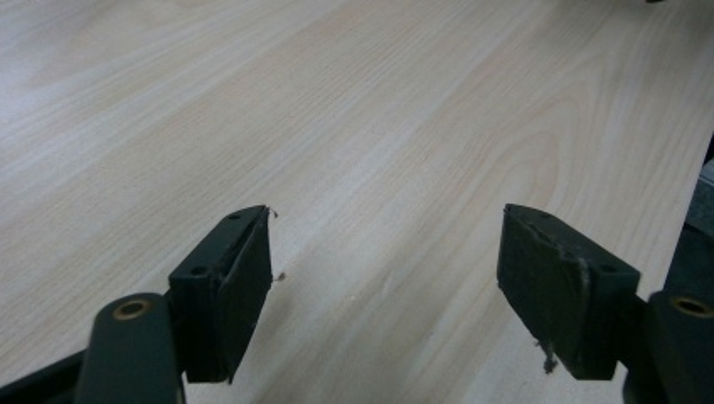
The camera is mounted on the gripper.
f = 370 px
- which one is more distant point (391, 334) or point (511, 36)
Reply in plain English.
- Point (511, 36) is more distant.
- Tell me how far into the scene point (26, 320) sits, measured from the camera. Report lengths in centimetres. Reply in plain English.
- Close to 9.9 cm.
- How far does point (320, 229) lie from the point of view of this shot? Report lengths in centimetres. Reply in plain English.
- Around 12.4 cm.
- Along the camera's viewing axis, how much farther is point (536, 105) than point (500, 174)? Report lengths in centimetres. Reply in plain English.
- I'd say 2.5 cm.
